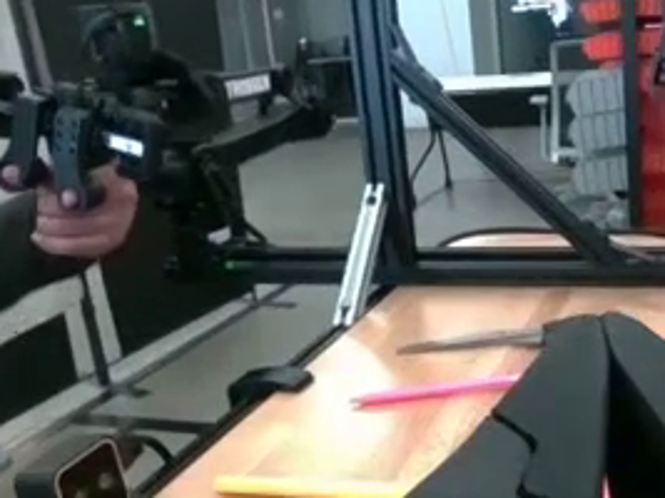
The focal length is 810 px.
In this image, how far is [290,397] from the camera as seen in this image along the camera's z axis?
60.9 centimetres

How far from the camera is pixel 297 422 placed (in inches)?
22.36

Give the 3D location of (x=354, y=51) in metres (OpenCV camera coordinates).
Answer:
(0.023, -0.187, 0.769)

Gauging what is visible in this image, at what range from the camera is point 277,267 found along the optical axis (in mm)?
900

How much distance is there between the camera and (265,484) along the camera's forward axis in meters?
0.493

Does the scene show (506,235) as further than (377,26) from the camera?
Yes

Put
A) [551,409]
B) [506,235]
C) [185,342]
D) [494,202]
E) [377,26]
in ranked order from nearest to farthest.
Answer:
[551,409], [377,26], [506,235], [185,342], [494,202]

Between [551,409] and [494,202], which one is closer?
[551,409]

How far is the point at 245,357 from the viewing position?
2.856m

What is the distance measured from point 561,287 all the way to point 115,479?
0.423 m

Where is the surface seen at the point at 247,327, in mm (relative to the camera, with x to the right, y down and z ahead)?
(-292, 288, 3163)

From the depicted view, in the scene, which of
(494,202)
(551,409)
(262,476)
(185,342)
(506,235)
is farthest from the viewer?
(494,202)

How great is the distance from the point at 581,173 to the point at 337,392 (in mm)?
2294

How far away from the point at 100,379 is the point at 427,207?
72.33 inches

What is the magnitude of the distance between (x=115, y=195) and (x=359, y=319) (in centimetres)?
23.3

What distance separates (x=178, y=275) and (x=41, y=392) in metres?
1.836

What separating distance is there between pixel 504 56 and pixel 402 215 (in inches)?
161.44

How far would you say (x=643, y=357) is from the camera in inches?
3.34

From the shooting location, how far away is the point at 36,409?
2.599m

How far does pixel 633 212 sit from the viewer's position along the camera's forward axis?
2437mm

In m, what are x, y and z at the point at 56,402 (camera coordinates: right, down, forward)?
(-0.786, 0.447, 2.644)

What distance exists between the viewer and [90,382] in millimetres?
2750
